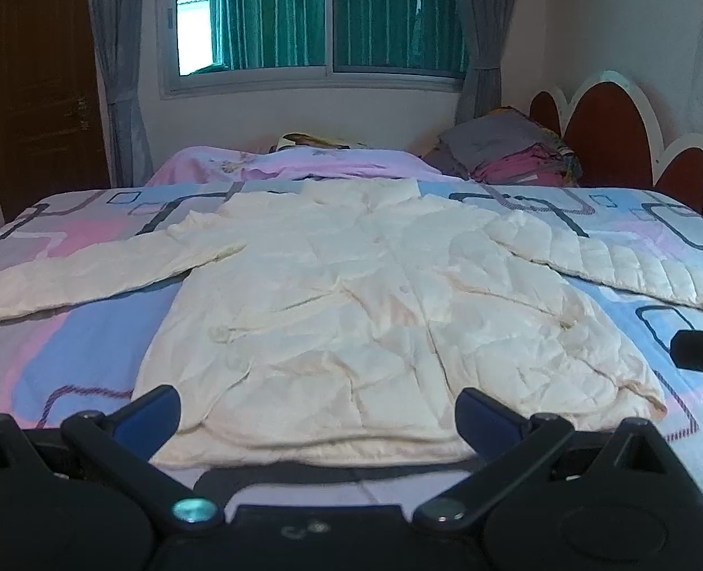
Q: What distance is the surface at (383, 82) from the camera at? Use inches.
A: 77 inches
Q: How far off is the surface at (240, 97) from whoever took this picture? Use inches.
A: 75 inches
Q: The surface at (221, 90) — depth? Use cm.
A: 186 centimetres
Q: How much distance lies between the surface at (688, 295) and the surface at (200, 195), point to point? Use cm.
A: 93 centimetres
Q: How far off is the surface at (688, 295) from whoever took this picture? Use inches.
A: 22 inches
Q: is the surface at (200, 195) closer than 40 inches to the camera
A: yes
